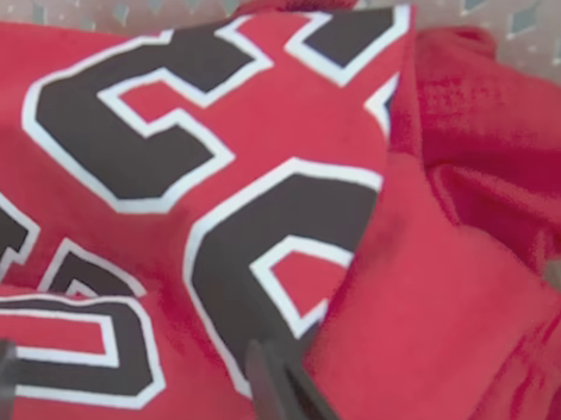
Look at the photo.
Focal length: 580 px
The estimated depth of the clothing at pixel [147, 161] from the camera is 11cm.
Measured in 3D, the distance from the clothing at pixel [147, 161] to the surface at [199, 330] is 3cm.
The surface at [460, 397] and the surface at [502, 85] sit about 7cm from each other.
Between the surface at [465, 212] and the surface at [125, 312], the greater distance from the camera belongs to the surface at [465, 212].
